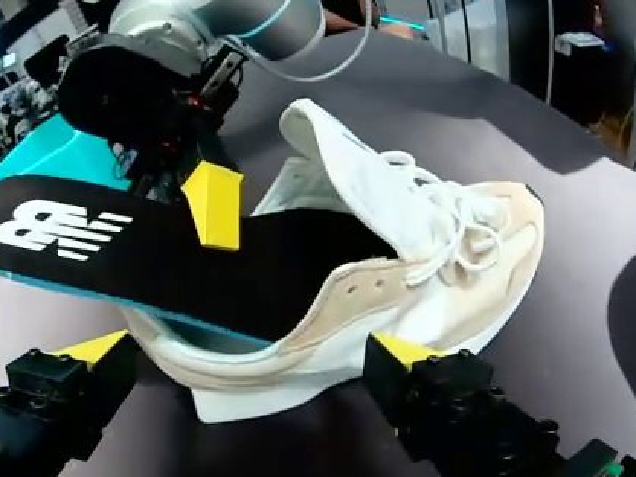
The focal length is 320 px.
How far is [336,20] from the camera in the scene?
4.351 feet

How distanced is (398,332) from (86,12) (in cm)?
684.4

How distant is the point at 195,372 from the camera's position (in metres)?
0.14

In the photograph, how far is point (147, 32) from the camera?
0.20m

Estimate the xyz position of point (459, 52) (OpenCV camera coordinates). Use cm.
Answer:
(94.7, -110.3, 163.1)

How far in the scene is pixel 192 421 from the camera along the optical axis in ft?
0.63

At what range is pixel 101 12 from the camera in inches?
150.24

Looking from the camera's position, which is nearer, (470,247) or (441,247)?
(441,247)

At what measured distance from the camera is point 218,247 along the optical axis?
139 mm

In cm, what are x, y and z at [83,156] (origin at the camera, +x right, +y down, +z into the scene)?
(-26.8, -9.4, 29.1)

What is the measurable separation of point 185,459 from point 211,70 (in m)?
0.26

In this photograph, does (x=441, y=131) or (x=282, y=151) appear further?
(x=282, y=151)

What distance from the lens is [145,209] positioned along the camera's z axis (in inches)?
4.98

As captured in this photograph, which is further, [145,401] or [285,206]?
[145,401]

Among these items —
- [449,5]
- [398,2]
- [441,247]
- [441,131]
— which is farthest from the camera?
[398,2]

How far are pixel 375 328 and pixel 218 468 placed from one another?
14.1 cm

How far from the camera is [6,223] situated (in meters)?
0.08

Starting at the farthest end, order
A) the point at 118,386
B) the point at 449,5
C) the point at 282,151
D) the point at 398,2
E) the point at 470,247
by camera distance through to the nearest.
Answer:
the point at 398,2, the point at 449,5, the point at 282,151, the point at 470,247, the point at 118,386

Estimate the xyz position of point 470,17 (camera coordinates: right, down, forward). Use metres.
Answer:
(1.033, -1.299, 1.491)

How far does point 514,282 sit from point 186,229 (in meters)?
0.19

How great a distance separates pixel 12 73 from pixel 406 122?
6.91m

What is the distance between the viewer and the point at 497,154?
0.32 metres
